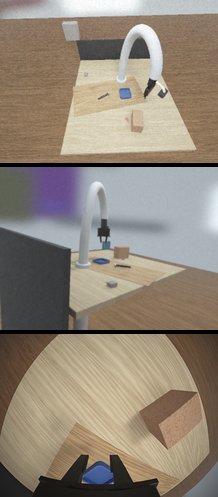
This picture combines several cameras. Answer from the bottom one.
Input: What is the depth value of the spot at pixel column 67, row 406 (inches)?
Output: ~8.0 inches
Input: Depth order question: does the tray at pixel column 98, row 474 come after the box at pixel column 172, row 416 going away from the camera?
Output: yes
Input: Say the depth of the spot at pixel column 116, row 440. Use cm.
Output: ~23.2 centimetres
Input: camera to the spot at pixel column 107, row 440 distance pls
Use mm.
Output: ~230 millimetres
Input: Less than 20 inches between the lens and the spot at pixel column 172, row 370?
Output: yes
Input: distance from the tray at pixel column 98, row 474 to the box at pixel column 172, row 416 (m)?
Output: ~0.248 metres
